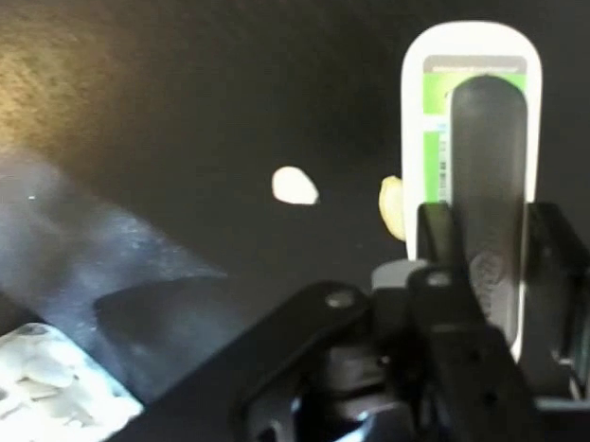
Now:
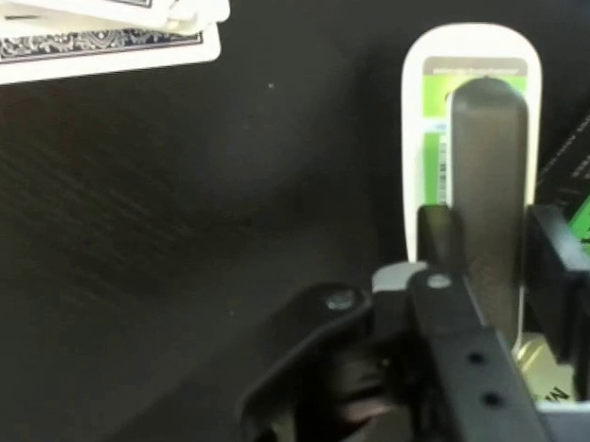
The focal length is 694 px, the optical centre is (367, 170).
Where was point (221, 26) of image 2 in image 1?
out of view
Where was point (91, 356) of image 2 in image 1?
out of view
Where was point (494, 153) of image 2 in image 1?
moved
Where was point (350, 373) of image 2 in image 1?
on the gripper
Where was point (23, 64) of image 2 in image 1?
out of view
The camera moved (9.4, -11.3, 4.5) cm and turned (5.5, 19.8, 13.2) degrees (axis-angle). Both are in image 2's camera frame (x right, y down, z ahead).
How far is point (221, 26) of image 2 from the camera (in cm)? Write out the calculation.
Same point in image 1: out of view, so can't triangulate
Estimated depth ~ 20.1 cm
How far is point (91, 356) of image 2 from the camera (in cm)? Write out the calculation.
Same point in image 1: out of view, so can't triangulate
Estimated depth ~ 19.7 cm
